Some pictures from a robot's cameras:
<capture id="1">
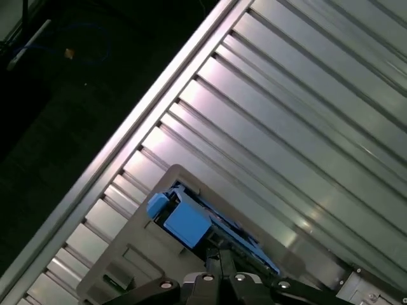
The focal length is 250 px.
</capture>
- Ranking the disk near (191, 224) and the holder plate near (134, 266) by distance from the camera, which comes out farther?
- the holder plate
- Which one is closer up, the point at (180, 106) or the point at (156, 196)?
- the point at (156, 196)
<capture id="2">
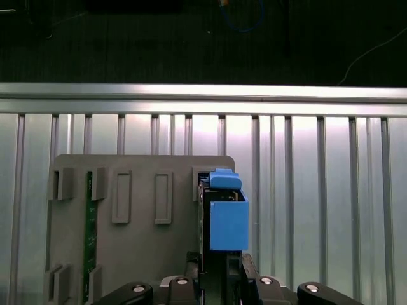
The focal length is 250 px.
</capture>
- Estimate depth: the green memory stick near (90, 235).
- around 26.4 centimeters
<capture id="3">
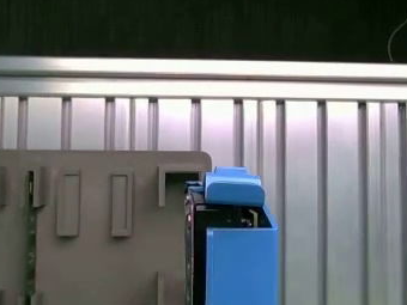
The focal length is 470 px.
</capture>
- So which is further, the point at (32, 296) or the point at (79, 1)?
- the point at (79, 1)
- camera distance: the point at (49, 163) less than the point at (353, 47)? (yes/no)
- yes
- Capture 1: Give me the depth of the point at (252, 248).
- around 21.1 centimeters
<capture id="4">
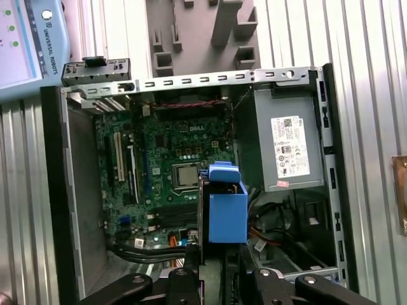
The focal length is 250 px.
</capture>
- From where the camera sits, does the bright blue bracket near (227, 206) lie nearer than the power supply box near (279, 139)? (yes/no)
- yes
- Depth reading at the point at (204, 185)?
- around 13.7 centimeters
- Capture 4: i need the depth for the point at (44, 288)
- around 45.0 centimeters
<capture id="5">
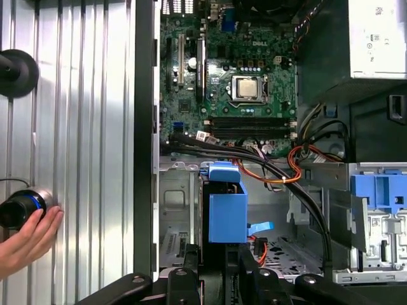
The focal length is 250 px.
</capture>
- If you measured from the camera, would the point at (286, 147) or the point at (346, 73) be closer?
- the point at (346, 73)
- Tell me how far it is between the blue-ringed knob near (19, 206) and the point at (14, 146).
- around 11.4 centimeters
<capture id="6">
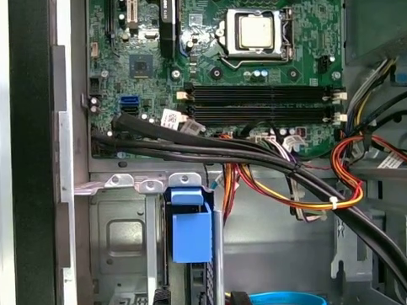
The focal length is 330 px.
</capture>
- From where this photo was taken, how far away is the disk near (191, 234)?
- around 17.3 centimeters
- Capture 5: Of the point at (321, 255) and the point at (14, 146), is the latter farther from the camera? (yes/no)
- yes
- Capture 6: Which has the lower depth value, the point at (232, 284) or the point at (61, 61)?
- the point at (61, 61)
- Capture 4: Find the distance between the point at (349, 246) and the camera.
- around 31.1 centimeters
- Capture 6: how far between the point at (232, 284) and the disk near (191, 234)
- around 18.4 centimeters
